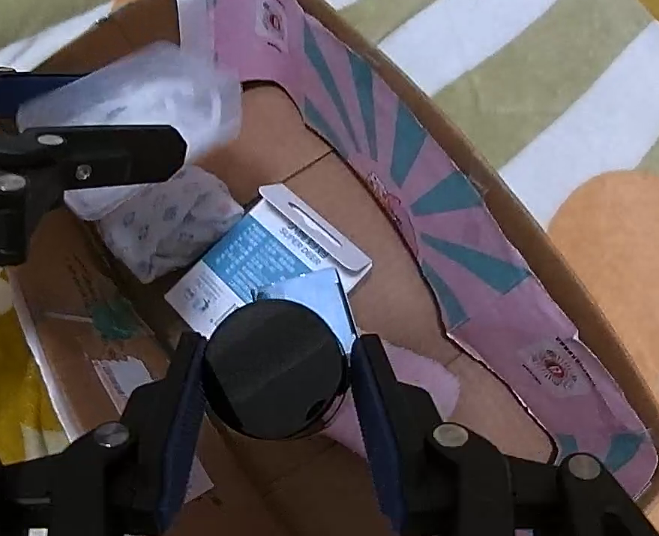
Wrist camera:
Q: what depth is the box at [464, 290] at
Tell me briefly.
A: 0.199 metres or so.
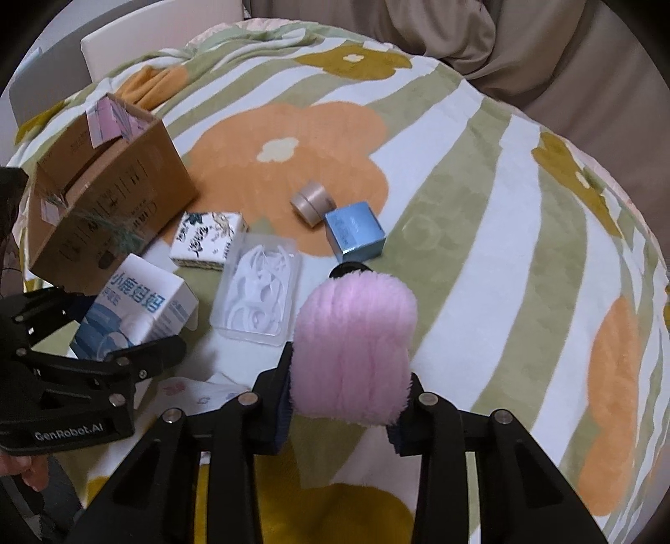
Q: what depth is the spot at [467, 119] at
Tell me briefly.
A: 0.339 metres or so.
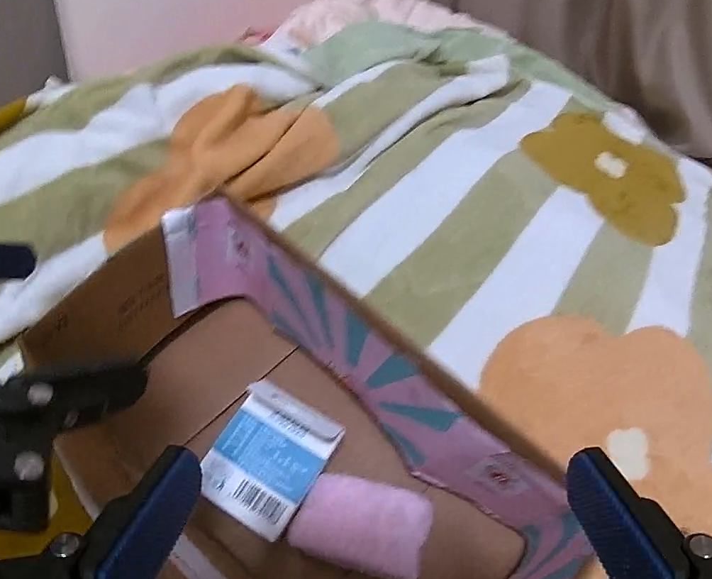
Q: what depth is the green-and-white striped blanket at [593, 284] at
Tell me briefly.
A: 0.379 metres or so.
